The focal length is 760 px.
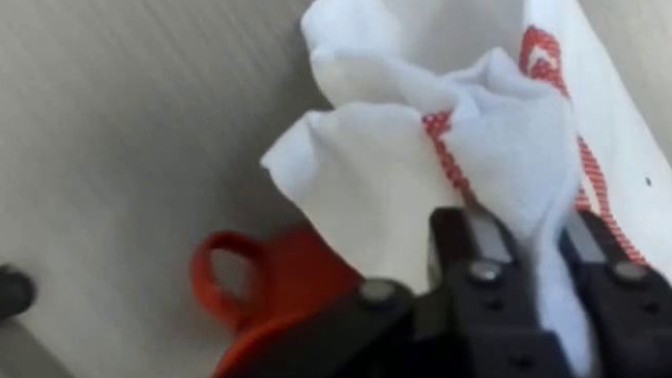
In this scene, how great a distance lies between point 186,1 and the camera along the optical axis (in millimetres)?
317

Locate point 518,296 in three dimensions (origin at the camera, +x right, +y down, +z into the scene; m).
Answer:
(0.029, 0.017, 0.121)

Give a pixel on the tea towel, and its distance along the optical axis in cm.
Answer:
(504,138), 15.1 cm

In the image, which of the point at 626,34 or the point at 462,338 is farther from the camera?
the point at 626,34

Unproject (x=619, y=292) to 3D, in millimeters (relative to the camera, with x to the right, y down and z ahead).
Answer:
(47, 17, 124)

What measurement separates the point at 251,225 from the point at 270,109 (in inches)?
2.37

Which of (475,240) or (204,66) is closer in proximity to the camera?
(475,240)

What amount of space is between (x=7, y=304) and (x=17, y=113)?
0.096 meters

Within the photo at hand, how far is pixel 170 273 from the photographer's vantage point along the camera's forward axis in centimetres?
37.8

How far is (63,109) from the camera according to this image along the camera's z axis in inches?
13.42

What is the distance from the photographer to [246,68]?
0.330 meters

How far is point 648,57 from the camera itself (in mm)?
322

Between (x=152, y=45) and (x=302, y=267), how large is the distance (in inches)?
4.53

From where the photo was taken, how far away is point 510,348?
0.102m

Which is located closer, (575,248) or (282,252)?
(575,248)

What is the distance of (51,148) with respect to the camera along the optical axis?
35.0cm

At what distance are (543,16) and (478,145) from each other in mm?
50

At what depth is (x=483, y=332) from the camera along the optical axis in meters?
0.107
